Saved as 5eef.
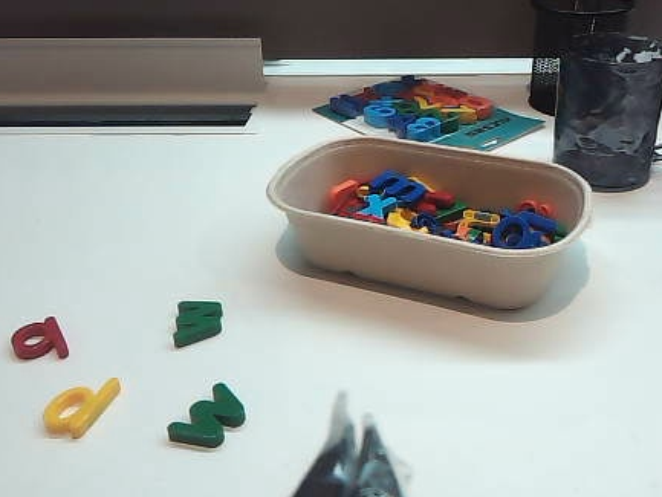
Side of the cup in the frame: right.
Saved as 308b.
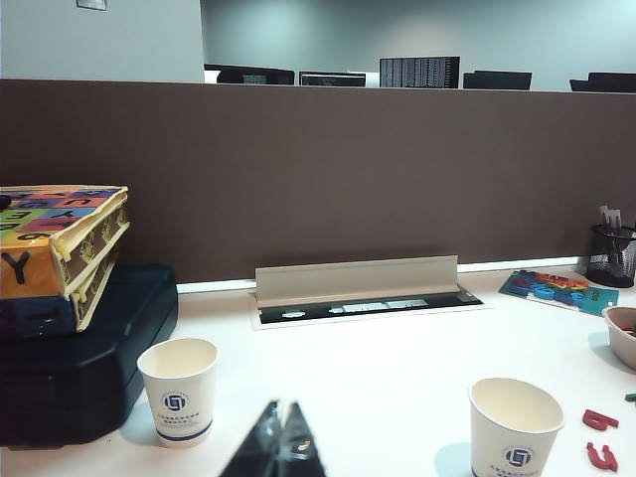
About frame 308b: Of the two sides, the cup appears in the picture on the left.
